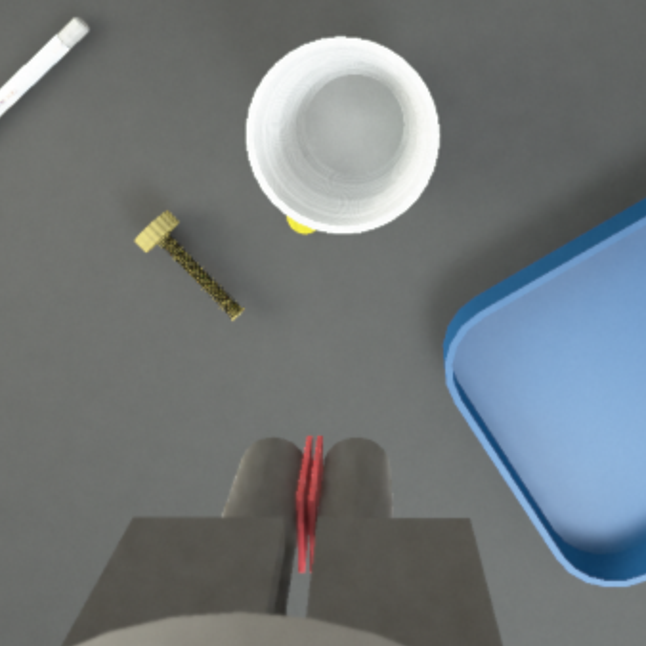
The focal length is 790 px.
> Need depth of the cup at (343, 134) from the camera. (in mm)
406
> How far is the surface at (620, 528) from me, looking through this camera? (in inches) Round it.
18
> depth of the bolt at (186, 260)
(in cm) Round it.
42
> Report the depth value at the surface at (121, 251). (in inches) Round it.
17
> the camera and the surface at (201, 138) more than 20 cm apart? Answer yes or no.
Yes
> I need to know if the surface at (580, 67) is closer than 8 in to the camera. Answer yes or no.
No
